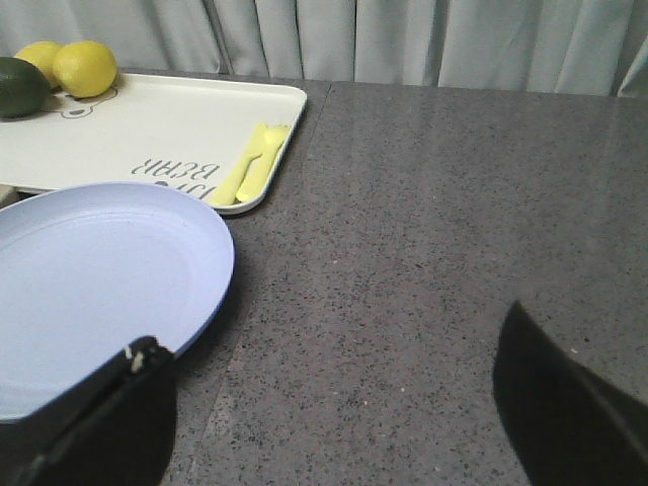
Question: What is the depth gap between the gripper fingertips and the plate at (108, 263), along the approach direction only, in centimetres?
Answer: Approximately 26.9 cm

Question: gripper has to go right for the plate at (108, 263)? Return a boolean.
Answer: False

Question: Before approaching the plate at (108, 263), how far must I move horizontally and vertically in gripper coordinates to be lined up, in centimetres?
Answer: Left: 17.5 cm and down: 9.5 cm

